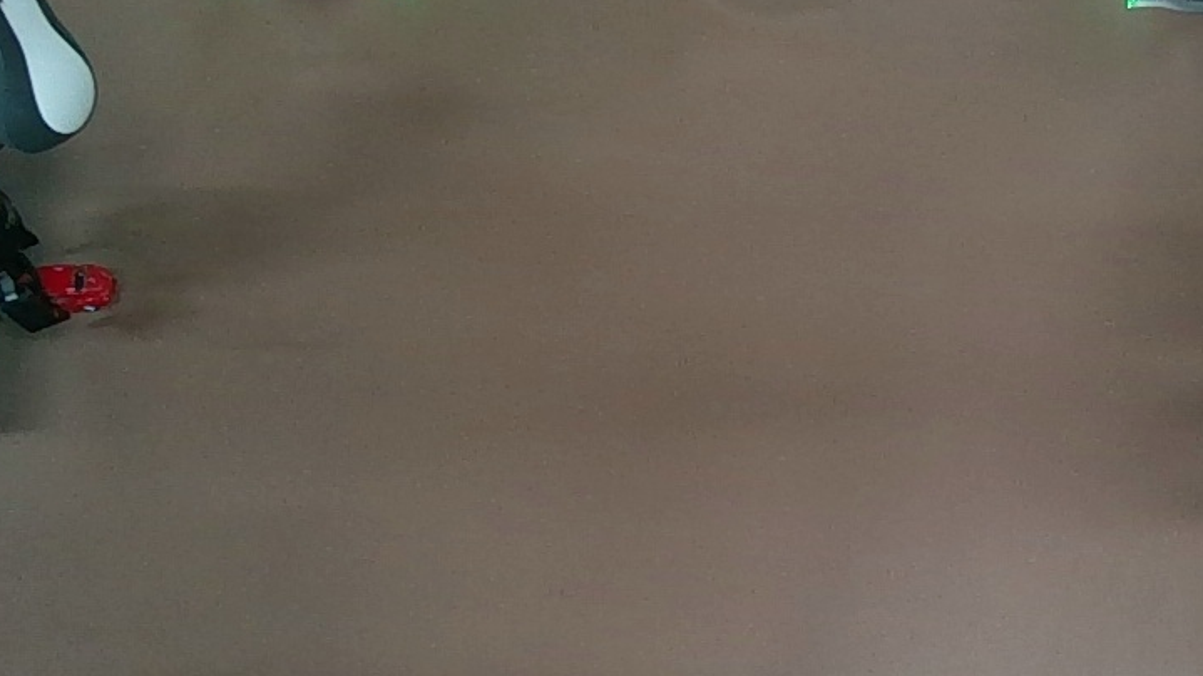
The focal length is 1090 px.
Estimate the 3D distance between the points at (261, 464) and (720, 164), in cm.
55.8
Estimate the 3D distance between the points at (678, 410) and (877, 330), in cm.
22.0
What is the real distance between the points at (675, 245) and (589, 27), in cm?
28.9
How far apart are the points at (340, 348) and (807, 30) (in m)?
0.607
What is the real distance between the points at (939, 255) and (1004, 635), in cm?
39.0
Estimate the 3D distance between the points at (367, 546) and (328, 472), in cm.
8.5
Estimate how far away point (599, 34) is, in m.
1.231
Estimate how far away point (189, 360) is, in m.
1.112
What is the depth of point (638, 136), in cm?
119.2
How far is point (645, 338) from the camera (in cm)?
111.8
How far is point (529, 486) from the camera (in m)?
1.065
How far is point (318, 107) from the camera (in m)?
1.203
